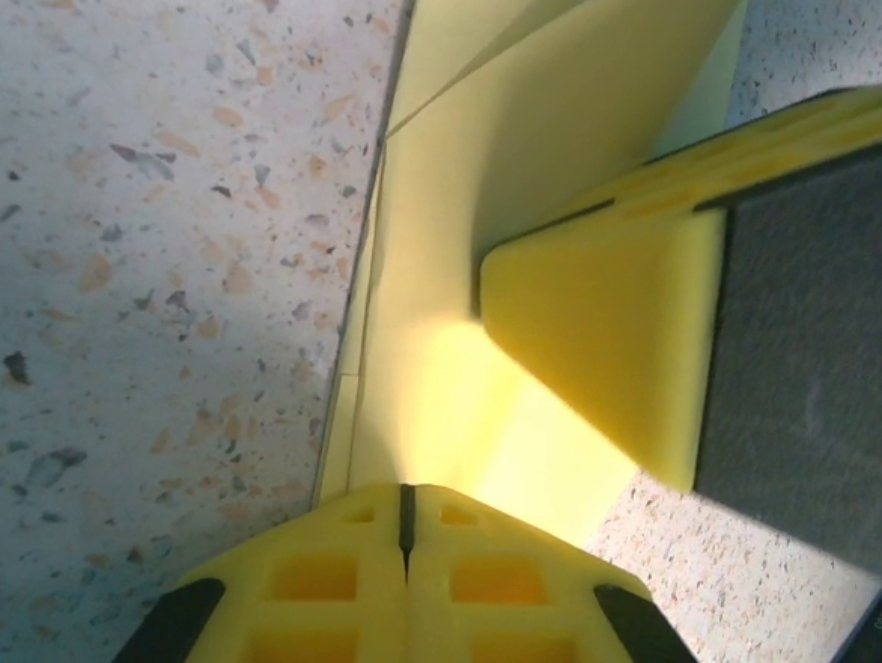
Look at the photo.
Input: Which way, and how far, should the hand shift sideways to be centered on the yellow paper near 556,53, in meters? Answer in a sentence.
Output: The side offset from the fingertips to the yellow paper near 556,53 works out to 0.025 m right.
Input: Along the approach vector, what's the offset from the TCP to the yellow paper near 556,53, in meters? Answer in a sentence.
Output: Along the tool axis, the yellow paper near 556,53 sits beyond the tool tip by 0.041 m.
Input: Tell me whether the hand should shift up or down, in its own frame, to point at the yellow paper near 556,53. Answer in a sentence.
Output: In the tool frame, pointing straight at the yellow paper near 556,53 requires the gripper to move up.
